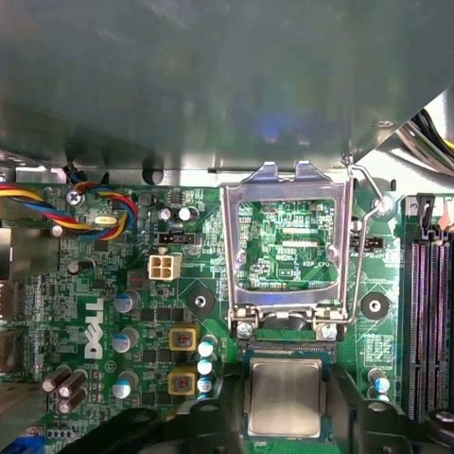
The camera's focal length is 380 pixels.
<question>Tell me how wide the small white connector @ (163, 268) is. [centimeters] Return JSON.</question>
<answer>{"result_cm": 1.3}</answer>
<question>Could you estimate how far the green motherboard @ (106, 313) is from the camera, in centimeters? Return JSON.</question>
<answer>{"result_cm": 16.0}</answer>
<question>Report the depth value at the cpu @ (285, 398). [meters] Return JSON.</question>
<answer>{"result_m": 0.151}</answer>
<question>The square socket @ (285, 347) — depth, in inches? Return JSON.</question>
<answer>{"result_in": 6.1}</answer>
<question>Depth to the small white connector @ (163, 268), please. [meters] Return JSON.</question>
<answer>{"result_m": 0.149}</answer>
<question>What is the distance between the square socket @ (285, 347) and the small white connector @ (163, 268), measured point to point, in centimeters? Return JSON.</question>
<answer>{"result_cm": 6.0}</answer>
